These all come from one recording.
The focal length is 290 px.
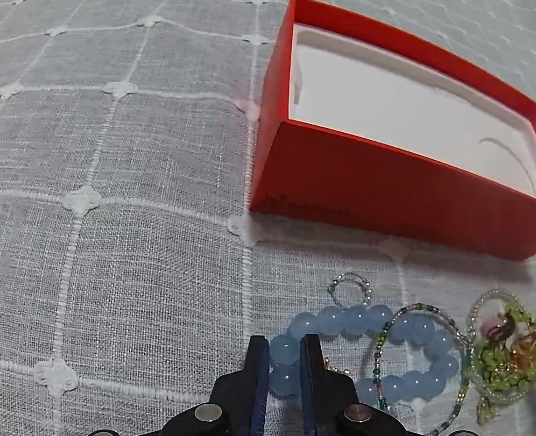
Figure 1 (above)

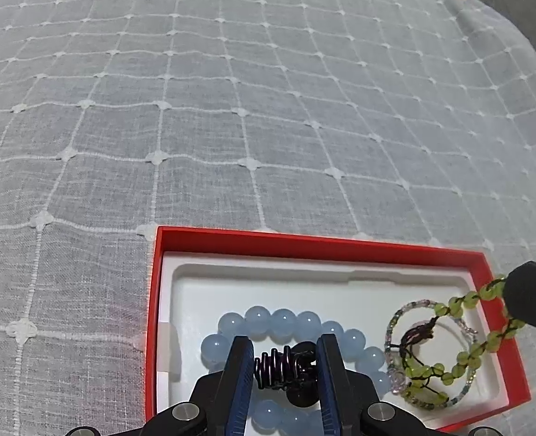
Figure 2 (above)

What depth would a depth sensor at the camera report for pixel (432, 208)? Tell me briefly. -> About 29.1 cm from the camera.
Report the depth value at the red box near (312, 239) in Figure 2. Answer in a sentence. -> The depth is 15.1 cm.
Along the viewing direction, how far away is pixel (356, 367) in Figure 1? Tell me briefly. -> 12.4 cm from the camera.
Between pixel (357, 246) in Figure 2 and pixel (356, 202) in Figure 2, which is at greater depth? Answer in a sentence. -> Pixel (356, 202) in Figure 2 sits farther back.
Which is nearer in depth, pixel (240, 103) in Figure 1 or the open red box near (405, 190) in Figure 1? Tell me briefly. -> Closer: the open red box near (405, 190) in Figure 1
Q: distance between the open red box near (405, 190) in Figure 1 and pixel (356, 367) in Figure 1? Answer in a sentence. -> They're about 7.3 cm apart.
